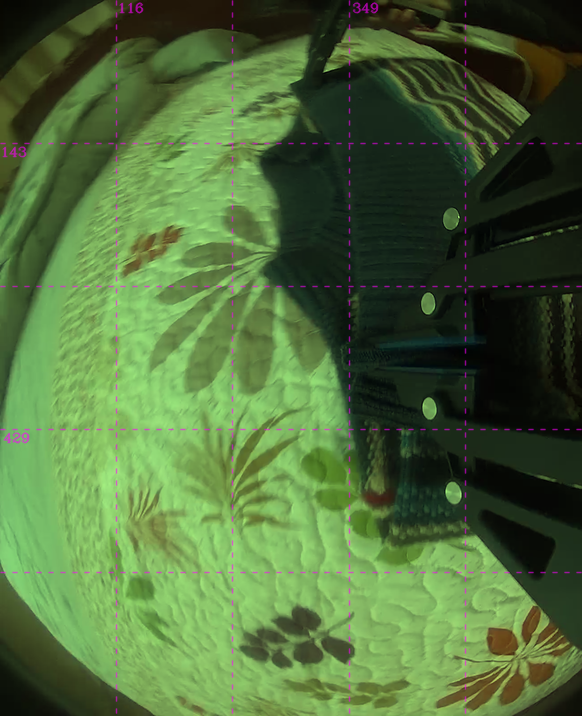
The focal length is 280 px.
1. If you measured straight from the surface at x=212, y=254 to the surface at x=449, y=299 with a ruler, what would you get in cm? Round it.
Somewhere around 20 centimetres.
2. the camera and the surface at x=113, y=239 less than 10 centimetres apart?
No.
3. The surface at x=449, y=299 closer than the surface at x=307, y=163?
Yes.
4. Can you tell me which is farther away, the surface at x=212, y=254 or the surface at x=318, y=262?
Probably the surface at x=212, y=254.
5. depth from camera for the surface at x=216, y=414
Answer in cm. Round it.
Its depth is about 18 centimetres.
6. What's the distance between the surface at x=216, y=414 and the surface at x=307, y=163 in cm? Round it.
Estimated: 21 centimetres.
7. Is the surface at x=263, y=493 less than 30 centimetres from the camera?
Yes.
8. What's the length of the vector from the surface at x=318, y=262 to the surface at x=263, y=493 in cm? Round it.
About 15 centimetres, straight-line.
